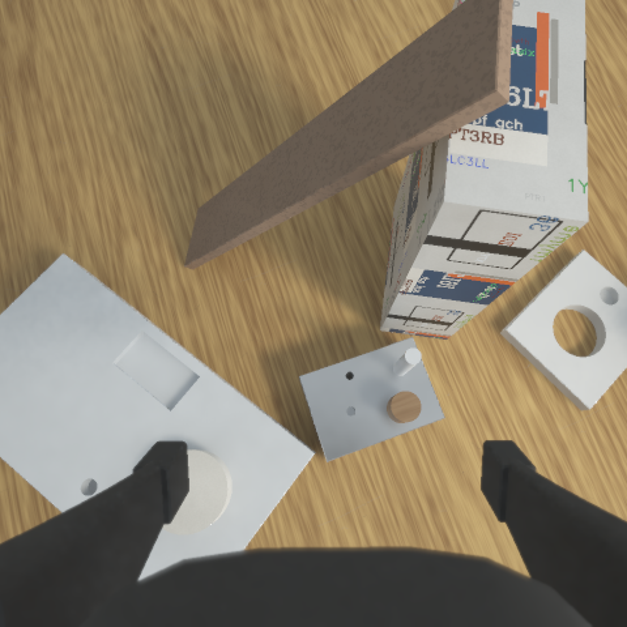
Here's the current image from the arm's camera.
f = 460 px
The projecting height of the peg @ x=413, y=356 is 4.4 centimeters.
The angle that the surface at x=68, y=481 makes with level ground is 0°.
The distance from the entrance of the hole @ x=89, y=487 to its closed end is 0.9 centimeters.
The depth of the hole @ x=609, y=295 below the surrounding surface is 0.6 centimeters.
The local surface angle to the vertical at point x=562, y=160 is 90°.
